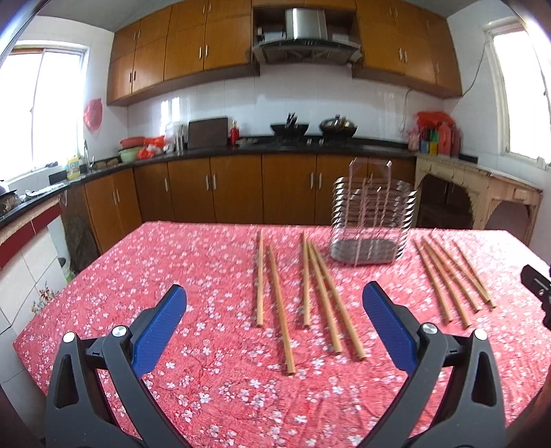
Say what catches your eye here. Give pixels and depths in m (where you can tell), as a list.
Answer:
- table [172,261]: 0.356 m
- empty wire utensil holder [370,224]
- black counter [275,145]

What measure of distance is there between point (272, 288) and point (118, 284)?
262mm

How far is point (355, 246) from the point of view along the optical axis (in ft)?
1.234

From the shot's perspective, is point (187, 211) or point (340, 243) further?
point (187, 211)

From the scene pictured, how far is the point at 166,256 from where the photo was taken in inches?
14.64

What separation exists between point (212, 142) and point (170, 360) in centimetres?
198.7

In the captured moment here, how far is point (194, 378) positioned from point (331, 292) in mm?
211

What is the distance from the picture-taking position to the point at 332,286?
287mm

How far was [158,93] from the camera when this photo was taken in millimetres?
1713

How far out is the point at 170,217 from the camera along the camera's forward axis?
5.424 feet

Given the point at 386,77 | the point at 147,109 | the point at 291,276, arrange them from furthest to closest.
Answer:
the point at 147,109 > the point at 386,77 > the point at 291,276

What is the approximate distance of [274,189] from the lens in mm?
1497

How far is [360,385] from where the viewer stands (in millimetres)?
146

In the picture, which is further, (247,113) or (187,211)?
(247,113)

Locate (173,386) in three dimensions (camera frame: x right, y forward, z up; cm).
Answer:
(-9.9, 14.4, -15.8)

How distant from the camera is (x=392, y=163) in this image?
4.412 feet

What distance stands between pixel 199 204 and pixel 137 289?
138.6 centimetres

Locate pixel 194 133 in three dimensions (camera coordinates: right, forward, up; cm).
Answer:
(-79.0, 185.0, 88.7)
